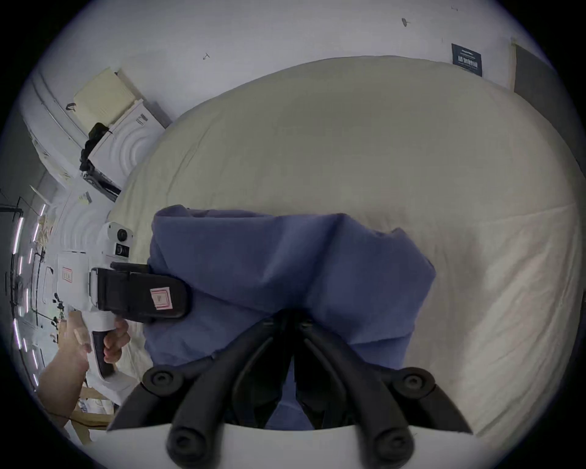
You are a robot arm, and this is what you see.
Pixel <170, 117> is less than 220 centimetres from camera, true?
Yes

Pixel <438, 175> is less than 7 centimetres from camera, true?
No

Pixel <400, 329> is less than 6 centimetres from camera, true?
No

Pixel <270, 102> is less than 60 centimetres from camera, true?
Yes

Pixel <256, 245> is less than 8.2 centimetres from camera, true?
No

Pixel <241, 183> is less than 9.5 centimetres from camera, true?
No

